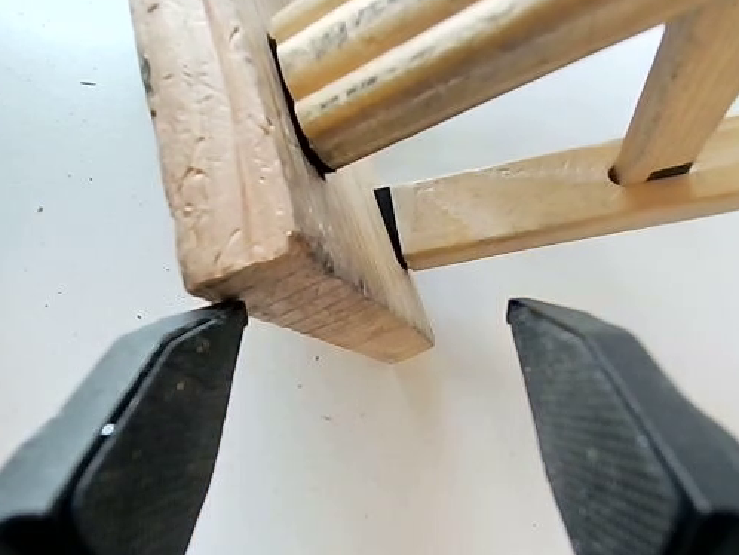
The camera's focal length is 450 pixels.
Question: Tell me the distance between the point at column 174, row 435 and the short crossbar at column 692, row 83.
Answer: About 4.7in.

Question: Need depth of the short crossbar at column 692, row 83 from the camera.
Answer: About 3.6in.

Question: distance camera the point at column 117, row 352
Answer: About 2.8in.

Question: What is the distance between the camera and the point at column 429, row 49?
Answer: About 3.2in.

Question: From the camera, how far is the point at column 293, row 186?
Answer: About 3.1in.

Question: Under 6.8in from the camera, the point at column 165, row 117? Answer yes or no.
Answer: Yes.

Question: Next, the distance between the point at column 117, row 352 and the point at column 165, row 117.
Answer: About 1.7in.

